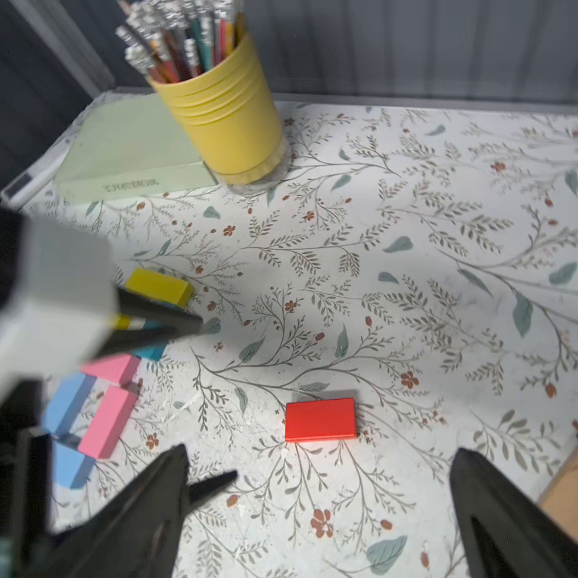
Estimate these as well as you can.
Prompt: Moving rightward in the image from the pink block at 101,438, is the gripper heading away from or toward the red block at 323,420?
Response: toward

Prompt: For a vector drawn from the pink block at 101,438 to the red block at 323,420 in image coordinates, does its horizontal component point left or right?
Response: right

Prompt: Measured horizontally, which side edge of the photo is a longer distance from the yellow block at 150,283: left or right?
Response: right

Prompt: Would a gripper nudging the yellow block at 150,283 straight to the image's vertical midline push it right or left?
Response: right

